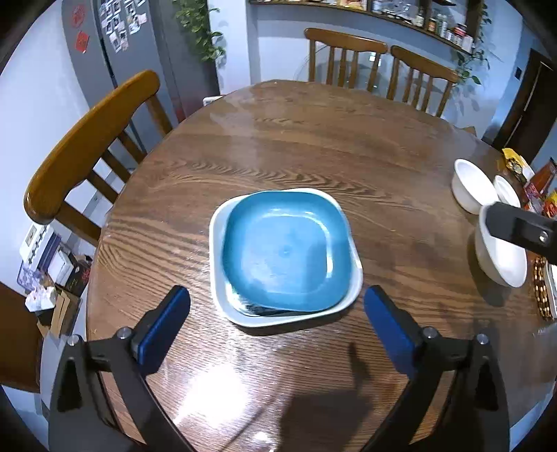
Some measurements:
In the actual world, the round wooden counter at <313, 146> is how far from the white plate at <353, 296>?
0.254 metres
Distance of the blue plate at <285, 250> from the lens?
0.225 metres
The white plate at <353, 296> and the round wooden counter at <313, 146>: which one is nearer to the camera?
the white plate
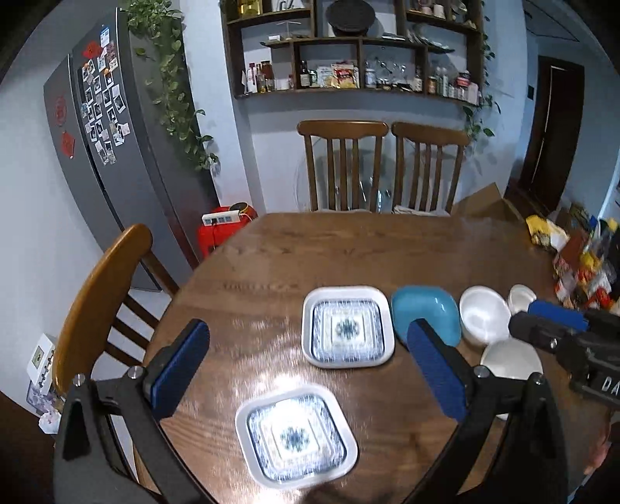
In the actual world, the white bowl at <484, 314> is how far from the wooden table at <349, 248>?
0.338 metres
Distance of the white bowl at <484, 314> from the lens?
0.369 metres
Point <212, 130> and the wooden table at <349, 248>: which one is nearer to the camera?
the wooden table at <349, 248>
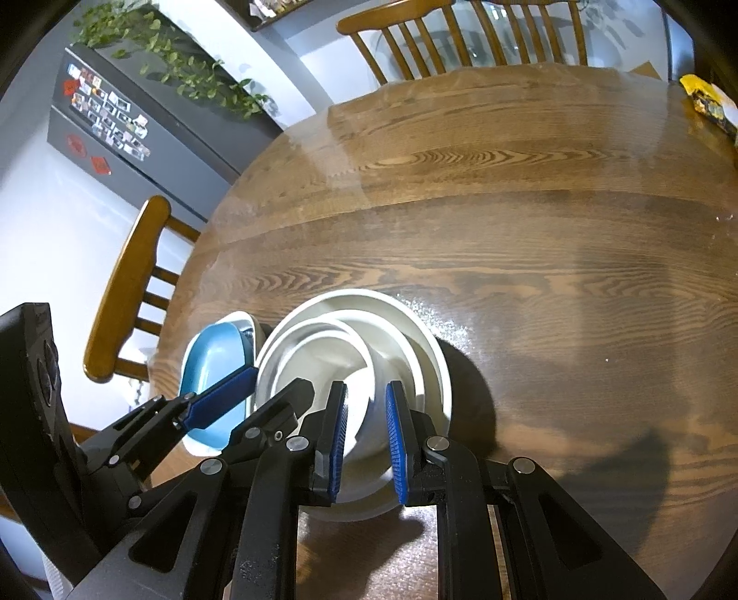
In the actual world, point <211, 305> is how far from point <191, 129>?
0.982 metres
Distance of point <211, 305> from the lens?
0.364 metres
Point <191, 129> and point <328, 170>: which one is nearer to the camera?
point <328, 170>
